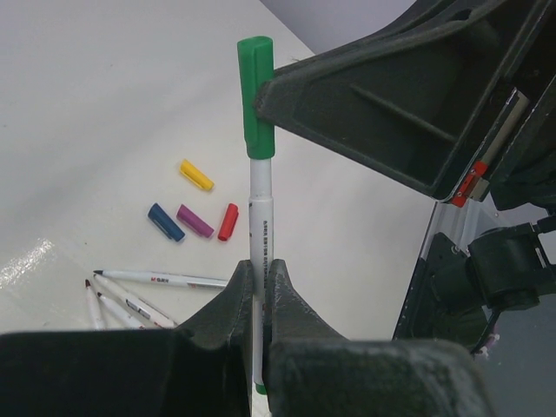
**So how far away from us is the white pen located at (261, 216) in this picture? I need it in centimetres. No need to be exact. Don't use digits.**
Thirteen centimetres

**Give me the range from the camera to the green pen cap located at (251, 74). I need it in centimetres. No need to be exact. Don't use digits.**
Eleven centimetres

**I need to know: is the surface at (120, 304) over 60 centimetres from the camera? Reply YES or NO.**
NO

**How far is it from the surface at (78, 195) over to the white pen located at (261, 216)? I need it in centimetres. No need to be exact. Don't use digits.**
Twenty-four centimetres

**Which one is farther, camera-wise: the surface at (538, 104) or the surface at (89, 277)?**
The surface at (89, 277)

**Compute the depth of the surface at (224, 200) in camera coordinates. I need it in centimetres. No need to be exact. Don't use digits.**
Thirty-seven centimetres

**What is the distance between the camera and the surface at (78, 195)? I need it in centimetres. No need to be exact. Don't use digits.**
Thirty centimetres

**Tell me the distance from the viewpoint to the surface at (539, 388). I need it in centimetres. No need to be exact. Don't use digits.**
Forty-nine centimetres

